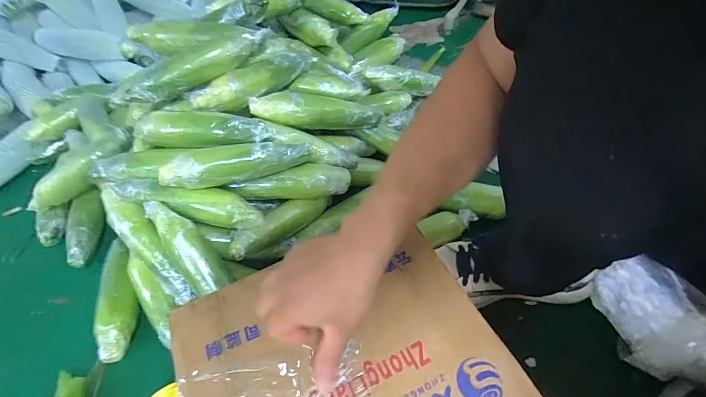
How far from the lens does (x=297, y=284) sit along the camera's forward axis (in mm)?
318

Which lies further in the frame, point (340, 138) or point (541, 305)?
point (340, 138)

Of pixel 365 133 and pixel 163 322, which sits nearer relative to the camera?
pixel 163 322

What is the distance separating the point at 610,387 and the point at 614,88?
1.316 feet

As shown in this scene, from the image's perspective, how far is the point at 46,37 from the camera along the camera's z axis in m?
0.912

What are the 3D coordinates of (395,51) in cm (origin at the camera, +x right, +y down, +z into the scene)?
(10.5, -36.7, 88.8)

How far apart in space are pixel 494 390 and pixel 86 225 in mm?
705

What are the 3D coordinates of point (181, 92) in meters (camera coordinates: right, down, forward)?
(-0.284, -0.176, 0.587)

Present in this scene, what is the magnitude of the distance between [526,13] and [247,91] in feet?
1.445

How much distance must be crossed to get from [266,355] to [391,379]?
0.124m

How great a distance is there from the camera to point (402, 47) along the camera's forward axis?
89.4cm

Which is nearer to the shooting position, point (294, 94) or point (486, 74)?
point (486, 74)

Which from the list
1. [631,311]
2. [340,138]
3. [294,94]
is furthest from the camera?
[340,138]

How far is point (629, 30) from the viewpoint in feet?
1.010

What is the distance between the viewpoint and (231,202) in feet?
1.770

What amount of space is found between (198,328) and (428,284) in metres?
0.245

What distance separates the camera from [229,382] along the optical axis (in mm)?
337

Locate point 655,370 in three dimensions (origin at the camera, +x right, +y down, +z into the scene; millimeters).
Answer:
(377, 215, 443)

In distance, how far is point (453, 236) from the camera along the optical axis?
61.6 cm

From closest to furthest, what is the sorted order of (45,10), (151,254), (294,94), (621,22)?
(621,22) < (151,254) < (294,94) < (45,10)

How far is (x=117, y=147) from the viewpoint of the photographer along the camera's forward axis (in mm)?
656

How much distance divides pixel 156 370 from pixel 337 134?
1.651ft

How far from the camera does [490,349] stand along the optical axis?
34.2 cm
